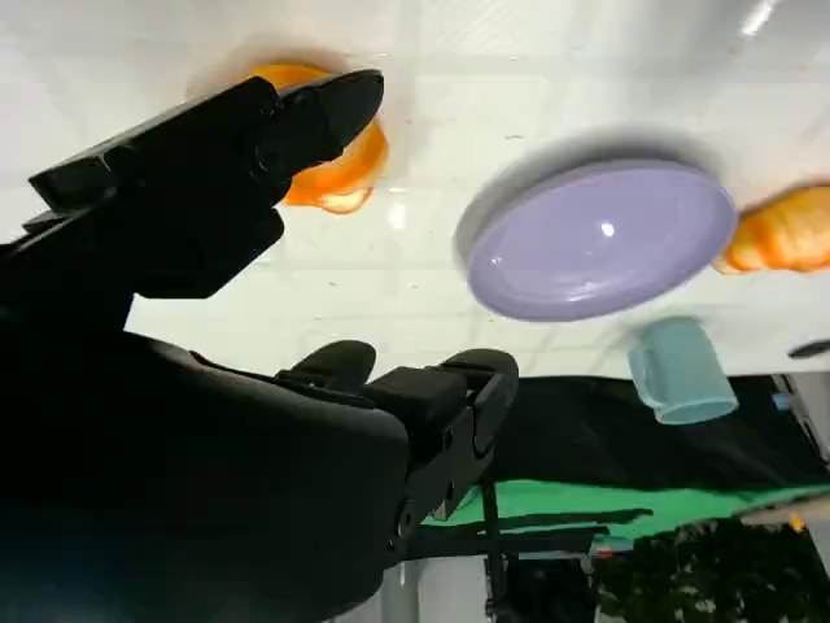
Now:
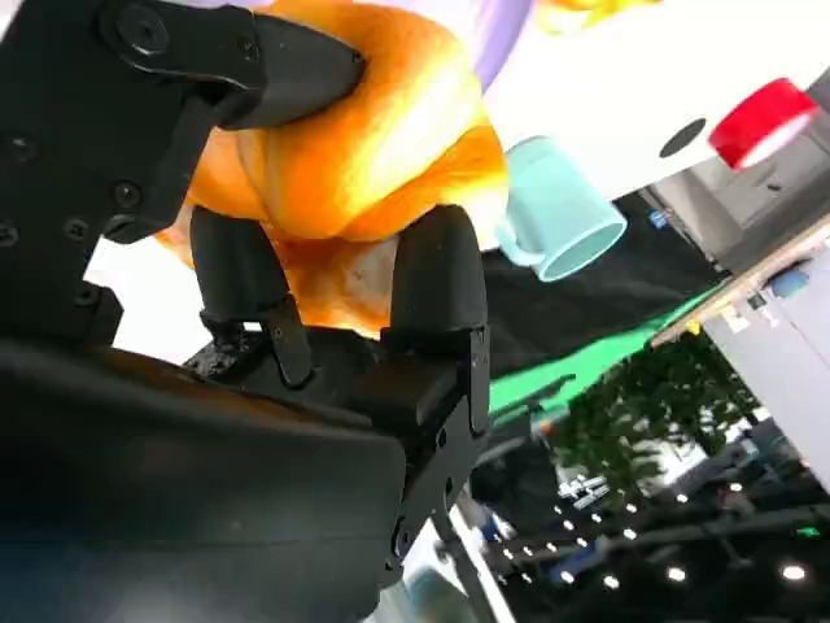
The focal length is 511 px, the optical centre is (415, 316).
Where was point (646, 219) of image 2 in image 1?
[768, 400]
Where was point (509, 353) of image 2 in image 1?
[598, 468]
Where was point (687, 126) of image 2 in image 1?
[820, 342]
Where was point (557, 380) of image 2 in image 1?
[632, 510]
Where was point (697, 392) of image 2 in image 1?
[782, 599]
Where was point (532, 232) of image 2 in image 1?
[661, 384]
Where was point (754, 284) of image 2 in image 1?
out of view
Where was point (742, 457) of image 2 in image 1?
out of view
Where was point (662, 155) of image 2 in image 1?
[792, 355]
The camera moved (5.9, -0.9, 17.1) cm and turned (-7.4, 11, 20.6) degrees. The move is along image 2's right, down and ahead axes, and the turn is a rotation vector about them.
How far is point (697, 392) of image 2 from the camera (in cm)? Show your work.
Match in image 1: (782, 599)
Lens distortion: small
Without the rotation = (782, 599) rotated by (7.4, -11, -20.6) degrees = (691, 387)
Disparity in x = 691 - 697 = -6 px, too small to triangulate
Depth by eye: about 387.7 cm
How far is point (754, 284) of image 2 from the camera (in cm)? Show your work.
Match in image 1: out of view, so can't triangulate
Depth by eye: about 197.9 cm
